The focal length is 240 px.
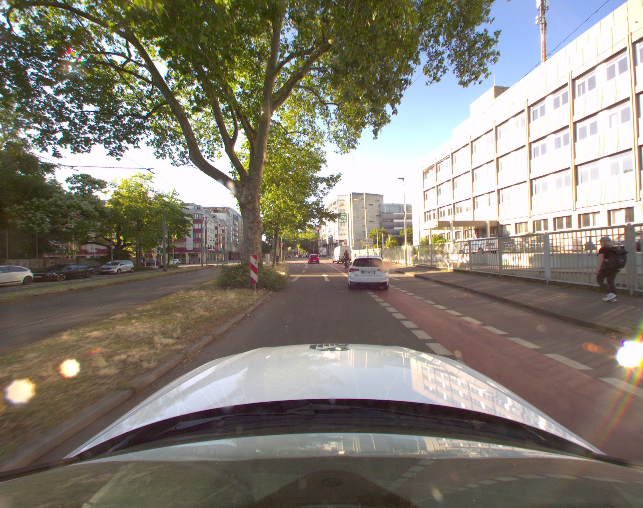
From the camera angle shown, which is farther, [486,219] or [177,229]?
[177,229]

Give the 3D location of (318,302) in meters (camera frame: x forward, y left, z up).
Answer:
(7.50, 0.23, -1.52)

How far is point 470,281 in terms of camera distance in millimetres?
11182

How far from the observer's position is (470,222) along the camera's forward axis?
1363 inches

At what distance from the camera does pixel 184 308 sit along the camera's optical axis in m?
6.29

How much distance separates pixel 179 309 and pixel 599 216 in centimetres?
3723

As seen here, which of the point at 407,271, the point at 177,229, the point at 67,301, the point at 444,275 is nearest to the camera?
the point at 67,301

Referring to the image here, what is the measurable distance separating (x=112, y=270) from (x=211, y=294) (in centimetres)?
2685

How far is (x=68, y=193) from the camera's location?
29230 millimetres

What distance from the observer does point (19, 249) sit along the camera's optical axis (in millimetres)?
22519

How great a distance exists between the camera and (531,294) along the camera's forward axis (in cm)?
775

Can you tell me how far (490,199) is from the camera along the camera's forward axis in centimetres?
3764

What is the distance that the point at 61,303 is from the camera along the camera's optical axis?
8.90 m

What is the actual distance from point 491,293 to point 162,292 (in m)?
13.5

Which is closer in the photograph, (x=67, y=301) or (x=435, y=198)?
(x=67, y=301)

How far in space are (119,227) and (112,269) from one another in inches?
587

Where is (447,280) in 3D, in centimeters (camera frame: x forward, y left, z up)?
(1214, -612, -137)

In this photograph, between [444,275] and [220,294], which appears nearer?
[220,294]

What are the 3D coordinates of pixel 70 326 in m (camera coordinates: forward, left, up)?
(5.73, 6.09, -1.73)

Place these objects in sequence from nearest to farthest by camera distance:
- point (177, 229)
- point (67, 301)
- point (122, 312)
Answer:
1. point (122, 312)
2. point (67, 301)
3. point (177, 229)

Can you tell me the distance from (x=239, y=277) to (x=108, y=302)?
15.1ft

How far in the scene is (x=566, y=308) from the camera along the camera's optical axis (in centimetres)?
604

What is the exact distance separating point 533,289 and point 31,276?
3021 centimetres
